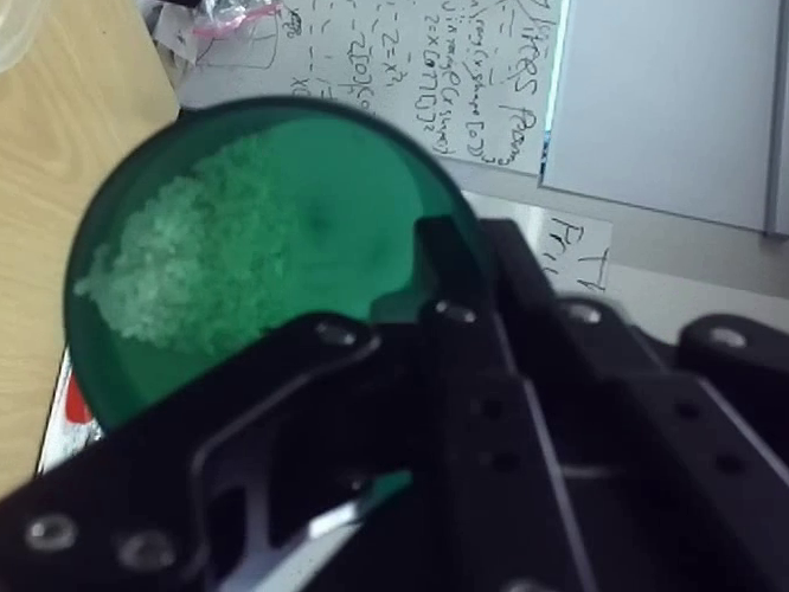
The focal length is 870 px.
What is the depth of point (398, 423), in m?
0.124
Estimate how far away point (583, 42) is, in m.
4.303
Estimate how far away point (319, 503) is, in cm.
12.0
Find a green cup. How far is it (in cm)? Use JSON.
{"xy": [248, 222], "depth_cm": 17.1}
